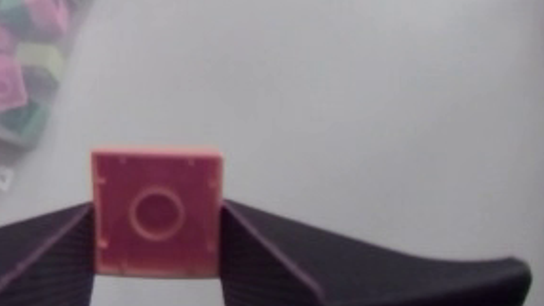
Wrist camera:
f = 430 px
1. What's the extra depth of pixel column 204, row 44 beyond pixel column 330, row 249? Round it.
26 cm.
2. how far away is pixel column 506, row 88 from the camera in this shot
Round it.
35 cm.
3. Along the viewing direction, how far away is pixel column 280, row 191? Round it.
30 cm.
